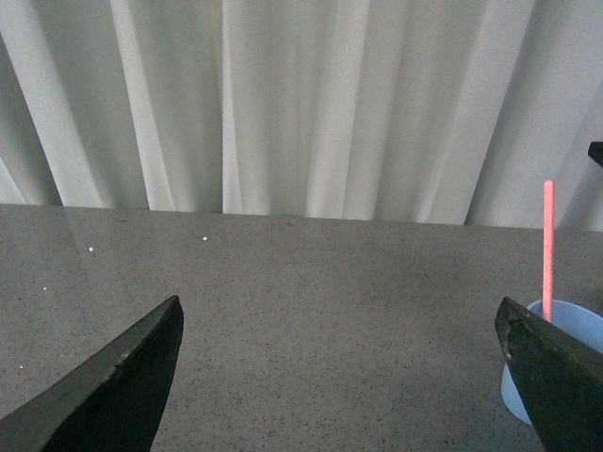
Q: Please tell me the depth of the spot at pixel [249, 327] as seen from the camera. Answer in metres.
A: 0.448 m.
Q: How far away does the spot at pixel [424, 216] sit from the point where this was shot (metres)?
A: 0.674 m.
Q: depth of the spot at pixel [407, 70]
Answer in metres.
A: 0.543 m.
